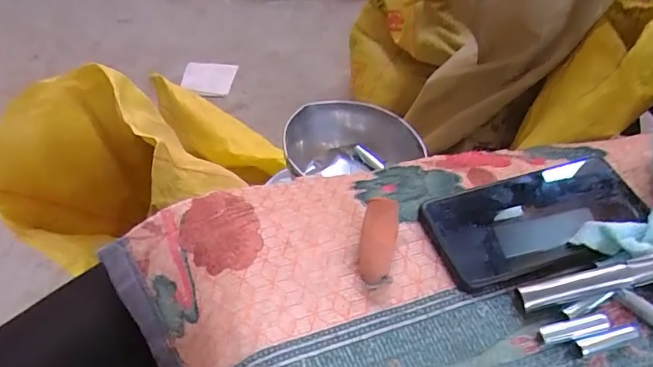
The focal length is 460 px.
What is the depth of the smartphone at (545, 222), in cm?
33.1
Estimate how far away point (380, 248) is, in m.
0.307
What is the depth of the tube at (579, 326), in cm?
28.8
